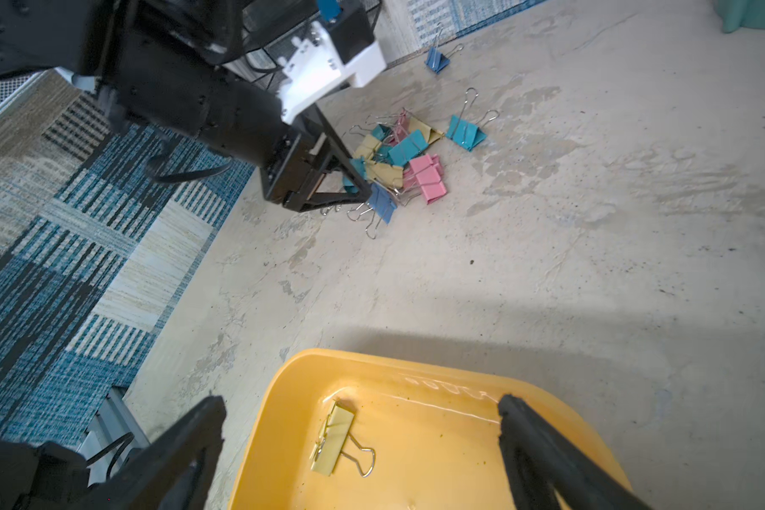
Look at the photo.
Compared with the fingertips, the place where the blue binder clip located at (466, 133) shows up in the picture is higher.
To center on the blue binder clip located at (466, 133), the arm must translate right.
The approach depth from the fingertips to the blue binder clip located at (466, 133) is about 0.31 meters.
